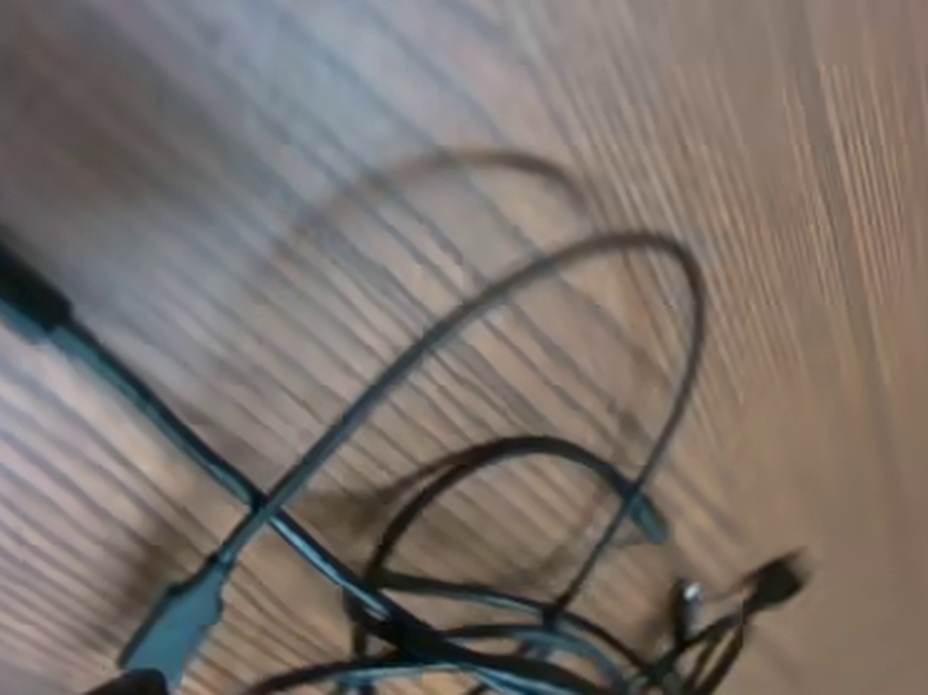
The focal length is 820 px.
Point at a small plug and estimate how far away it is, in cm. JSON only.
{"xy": [168, 638], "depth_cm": 21.7}
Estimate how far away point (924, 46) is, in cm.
28.2
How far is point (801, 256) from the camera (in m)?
0.297
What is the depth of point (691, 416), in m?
0.304
